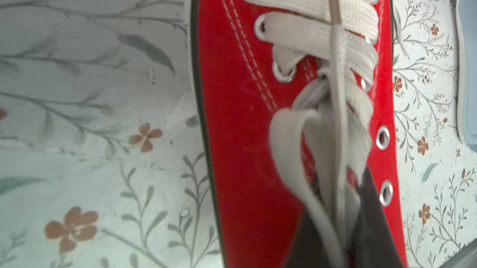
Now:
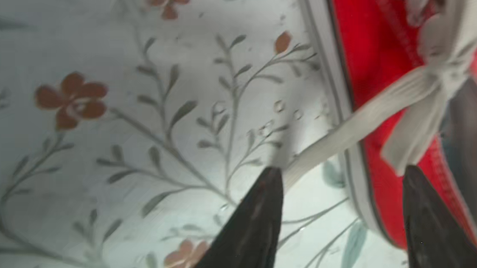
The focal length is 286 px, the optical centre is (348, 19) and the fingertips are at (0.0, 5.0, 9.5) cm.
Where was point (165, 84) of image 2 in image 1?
[142, 202]
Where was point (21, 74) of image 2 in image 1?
[35, 216]
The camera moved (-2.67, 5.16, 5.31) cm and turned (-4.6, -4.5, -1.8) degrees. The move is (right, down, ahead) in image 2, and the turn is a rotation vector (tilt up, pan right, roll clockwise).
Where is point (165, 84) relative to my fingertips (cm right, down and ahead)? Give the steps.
Same point in image 1: (142, 202)
Lens distortion: small, but non-square pixels can throw off triangulation
Depth by eye: about 11.4 cm
Right of the camera: about -7.3 cm
Down from the camera: about 2.4 cm
Offset = (right, down, depth) - fingertips = (-7.3, 2.4, 11.4) - (0.0, 5.0, 9.5) = (-7.3, -2.6, 1.9) cm
Between the fingers? no
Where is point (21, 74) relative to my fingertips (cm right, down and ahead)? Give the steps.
Same point in image 1: (35, 216)
Lens distortion: small, but non-square pixels can throw off triangulation
Depth by eye: about 9.3 cm
Right of the camera = (x - centre x) * depth / focal length = (21 - 348) * 9.3 / 286 = -10.6 cm
Down from the camera = (y - centre y) * depth / focal length = (74 - 19) * 9.3 / 286 = 1.8 cm
Offset = (right, down, depth) - fingertips = (-10.6, 1.8, 9.3) - (0.0, 5.0, 9.5) = (-10.6, -3.2, -0.2) cm
Between the fingers? no
